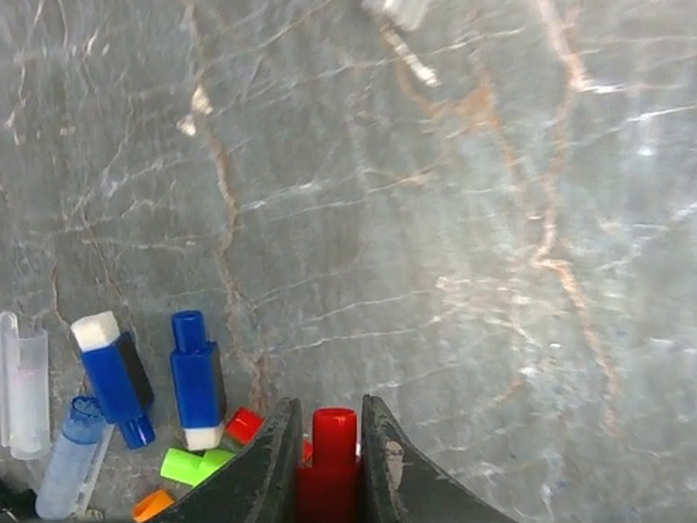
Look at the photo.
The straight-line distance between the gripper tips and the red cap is 3.8 cm.
